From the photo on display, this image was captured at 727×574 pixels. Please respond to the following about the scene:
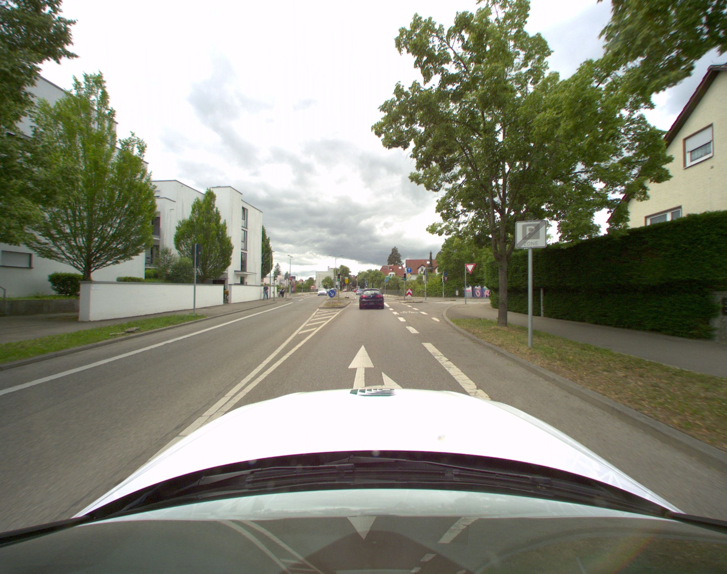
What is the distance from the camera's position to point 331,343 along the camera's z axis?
23.9 feet

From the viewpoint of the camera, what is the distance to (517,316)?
40.1 feet

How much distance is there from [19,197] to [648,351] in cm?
1323

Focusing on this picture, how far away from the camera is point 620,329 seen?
316 inches

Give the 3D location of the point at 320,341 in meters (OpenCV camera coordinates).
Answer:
(-1.35, 1.53, 7.56)

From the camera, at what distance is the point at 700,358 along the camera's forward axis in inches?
196

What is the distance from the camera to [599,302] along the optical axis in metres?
9.07

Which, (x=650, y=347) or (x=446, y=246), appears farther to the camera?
(x=446, y=246)

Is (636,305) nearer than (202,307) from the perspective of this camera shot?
Yes

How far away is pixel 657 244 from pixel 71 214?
20.2 metres

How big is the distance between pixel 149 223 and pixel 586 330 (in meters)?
18.0

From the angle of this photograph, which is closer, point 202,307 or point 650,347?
point 650,347

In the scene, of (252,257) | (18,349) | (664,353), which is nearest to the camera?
(664,353)

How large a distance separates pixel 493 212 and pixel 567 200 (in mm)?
2245

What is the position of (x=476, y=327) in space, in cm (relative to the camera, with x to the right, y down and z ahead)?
(345, 135, 874)

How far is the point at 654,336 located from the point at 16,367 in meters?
14.4

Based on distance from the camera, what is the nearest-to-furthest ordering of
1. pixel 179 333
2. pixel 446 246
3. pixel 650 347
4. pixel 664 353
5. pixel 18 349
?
pixel 664 353, pixel 650 347, pixel 18 349, pixel 179 333, pixel 446 246

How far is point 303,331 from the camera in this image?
937 cm

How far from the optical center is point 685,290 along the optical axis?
6.75 m

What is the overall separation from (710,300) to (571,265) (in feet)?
11.9

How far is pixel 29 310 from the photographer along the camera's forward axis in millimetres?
12022

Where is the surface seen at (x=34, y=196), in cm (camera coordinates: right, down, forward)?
(-703, -184, 572)

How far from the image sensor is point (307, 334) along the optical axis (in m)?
8.82
